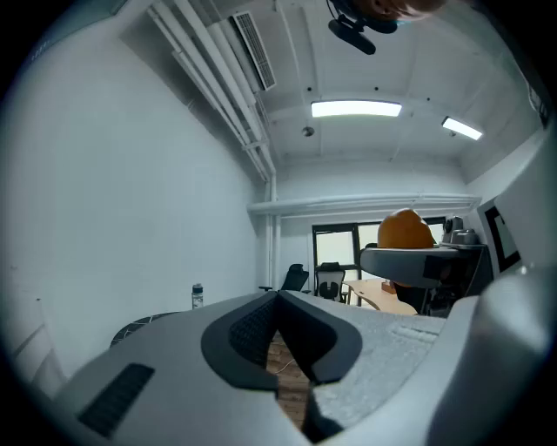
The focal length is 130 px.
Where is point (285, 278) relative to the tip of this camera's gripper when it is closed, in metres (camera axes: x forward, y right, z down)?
(2.353, 0.129, 0.994)

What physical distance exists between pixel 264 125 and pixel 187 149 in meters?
1.344

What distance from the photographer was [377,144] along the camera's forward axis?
2.204 meters

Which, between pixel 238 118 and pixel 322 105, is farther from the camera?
pixel 238 118

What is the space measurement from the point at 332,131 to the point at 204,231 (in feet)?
9.030

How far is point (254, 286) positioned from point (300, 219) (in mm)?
1647

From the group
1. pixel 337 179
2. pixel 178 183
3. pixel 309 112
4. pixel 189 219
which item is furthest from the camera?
pixel 337 179

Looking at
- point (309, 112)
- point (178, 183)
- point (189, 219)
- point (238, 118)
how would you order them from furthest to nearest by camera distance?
point (309, 112) → point (238, 118) → point (189, 219) → point (178, 183)

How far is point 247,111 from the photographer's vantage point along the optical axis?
1270 millimetres

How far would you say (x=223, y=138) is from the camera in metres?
1.675

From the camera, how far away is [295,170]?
2.780 m

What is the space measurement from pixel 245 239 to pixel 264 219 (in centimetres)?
71.0

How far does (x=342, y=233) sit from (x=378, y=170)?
1657 millimetres

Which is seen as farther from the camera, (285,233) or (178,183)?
(285,233)

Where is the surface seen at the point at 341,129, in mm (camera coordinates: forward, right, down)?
(2040, 1212, -1826)

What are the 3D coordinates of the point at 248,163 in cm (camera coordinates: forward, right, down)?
(251.2, -60.5, -126.4)

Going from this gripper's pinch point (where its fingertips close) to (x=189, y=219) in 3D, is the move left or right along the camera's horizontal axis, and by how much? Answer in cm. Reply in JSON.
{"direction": "left", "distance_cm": 88.4}

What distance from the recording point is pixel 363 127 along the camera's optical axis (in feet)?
6.247

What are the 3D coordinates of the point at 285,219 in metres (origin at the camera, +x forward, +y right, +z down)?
(2.736, 0.165, -0.104)

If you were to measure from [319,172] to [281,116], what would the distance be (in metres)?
1.374

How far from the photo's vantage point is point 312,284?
234.3 cm

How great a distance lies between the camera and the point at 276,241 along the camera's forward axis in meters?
2.483

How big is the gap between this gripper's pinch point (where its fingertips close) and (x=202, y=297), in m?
0.944

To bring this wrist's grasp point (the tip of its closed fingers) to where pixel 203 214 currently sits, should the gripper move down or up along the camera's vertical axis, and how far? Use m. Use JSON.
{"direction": "up", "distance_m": 0.167}

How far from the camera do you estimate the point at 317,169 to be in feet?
8.820

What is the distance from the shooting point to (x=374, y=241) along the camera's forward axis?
2438 mm

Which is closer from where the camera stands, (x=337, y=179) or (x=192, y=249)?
(x=192, y=249)
